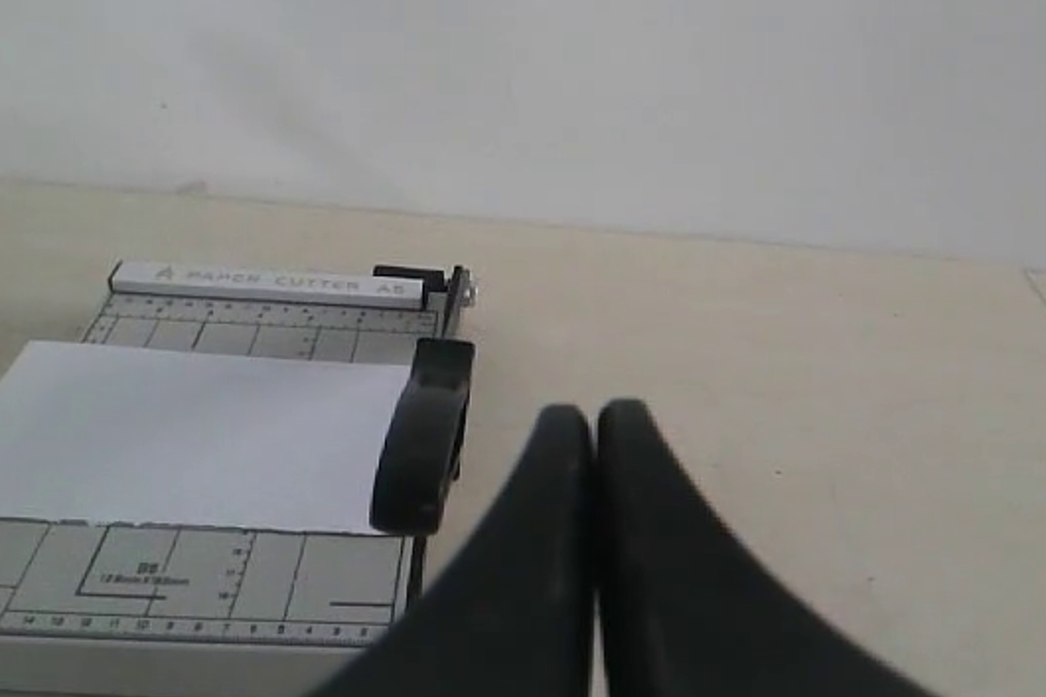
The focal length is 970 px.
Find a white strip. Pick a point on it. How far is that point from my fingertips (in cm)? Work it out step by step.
Where the fingertips would meet: at (586, 467), depth ≈ 12.0 cm
White strip: at (135, 277), depth ≈ 52.7 cm
Ahead = object depth - fingertip depth = 52.7 - 12.0 = 40.7 cm
Right of the fingertips ≈ -24.4 cm
Down from the fingertips ≈ 0.5 cm
Straight-line distance = √(ahead² + right² + down²) = √(40.7² + (-24.4)² + 0.5²) = 47.5 cm
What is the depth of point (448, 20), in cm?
62.4
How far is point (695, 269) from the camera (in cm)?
68.0
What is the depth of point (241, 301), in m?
0.532
